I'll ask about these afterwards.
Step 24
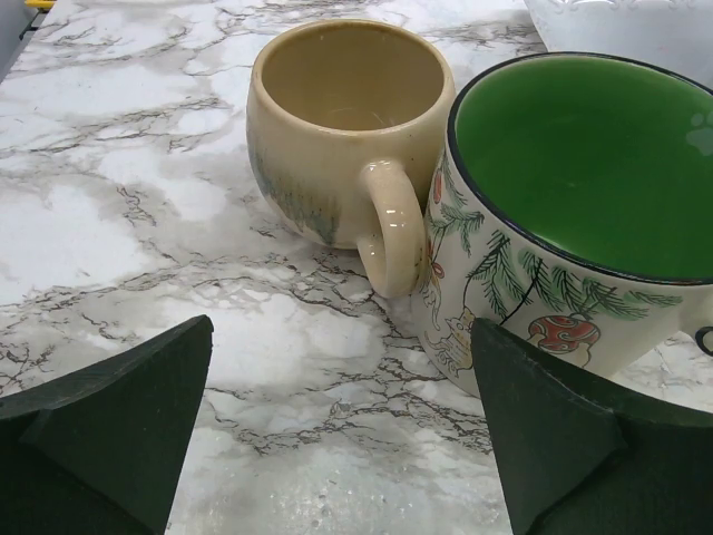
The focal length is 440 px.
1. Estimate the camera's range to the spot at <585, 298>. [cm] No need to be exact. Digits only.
12
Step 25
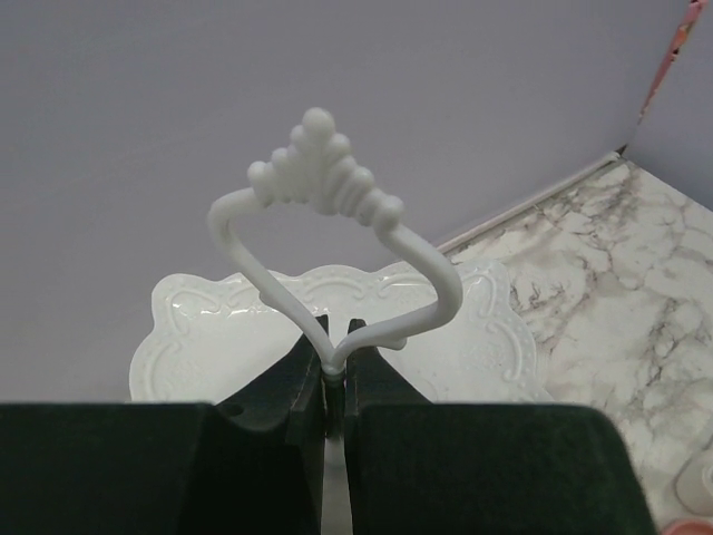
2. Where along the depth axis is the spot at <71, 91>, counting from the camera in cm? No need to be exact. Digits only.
24
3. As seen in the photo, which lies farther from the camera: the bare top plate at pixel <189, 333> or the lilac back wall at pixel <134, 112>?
lilac back wall
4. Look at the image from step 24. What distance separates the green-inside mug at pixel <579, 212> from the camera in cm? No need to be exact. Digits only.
20
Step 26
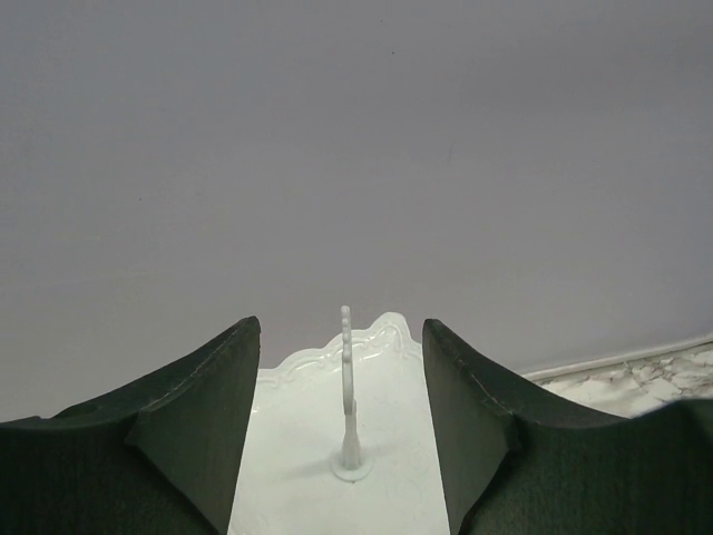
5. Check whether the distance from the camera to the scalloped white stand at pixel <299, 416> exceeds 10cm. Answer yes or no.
yes
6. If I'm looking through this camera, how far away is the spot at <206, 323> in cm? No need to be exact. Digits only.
43
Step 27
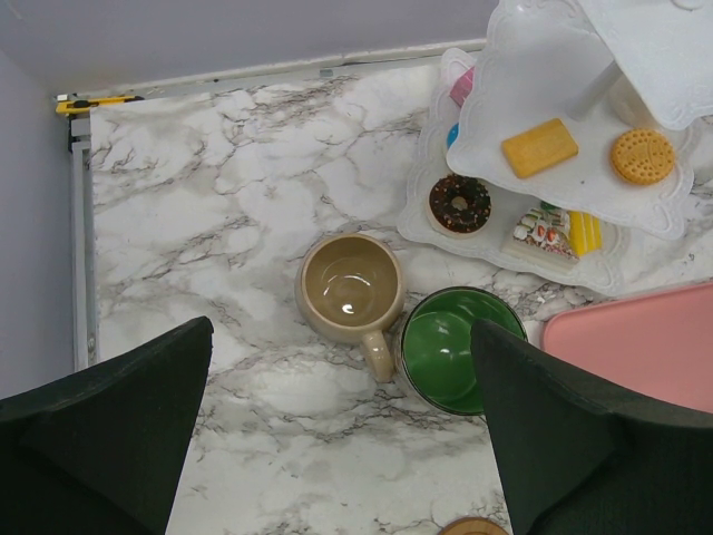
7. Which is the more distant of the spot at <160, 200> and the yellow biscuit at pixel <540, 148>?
spot at <160, 200>
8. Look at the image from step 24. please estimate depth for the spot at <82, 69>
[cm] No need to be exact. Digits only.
33
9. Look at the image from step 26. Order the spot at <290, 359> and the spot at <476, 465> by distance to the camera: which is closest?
spot at <476, 465>
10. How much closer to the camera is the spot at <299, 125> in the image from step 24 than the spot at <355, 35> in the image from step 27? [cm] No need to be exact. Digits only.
35
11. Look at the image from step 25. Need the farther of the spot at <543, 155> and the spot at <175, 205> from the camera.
spot at <543, 155>
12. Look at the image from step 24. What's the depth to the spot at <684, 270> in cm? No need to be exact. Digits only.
16
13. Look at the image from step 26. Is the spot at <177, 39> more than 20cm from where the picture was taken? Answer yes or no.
yes
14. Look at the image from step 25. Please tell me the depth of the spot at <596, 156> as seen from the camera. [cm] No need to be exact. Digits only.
65
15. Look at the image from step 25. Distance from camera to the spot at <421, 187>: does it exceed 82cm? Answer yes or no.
no
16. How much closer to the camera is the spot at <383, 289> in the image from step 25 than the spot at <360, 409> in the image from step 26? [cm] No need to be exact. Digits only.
7
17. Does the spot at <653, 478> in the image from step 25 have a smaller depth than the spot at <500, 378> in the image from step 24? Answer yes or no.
no
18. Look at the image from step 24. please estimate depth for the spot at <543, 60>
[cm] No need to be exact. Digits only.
16
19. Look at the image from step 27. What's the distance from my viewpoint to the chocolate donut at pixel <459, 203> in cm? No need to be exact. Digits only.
46
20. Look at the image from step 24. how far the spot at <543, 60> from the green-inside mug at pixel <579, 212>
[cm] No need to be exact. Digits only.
7
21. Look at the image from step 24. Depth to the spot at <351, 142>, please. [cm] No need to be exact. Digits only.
17
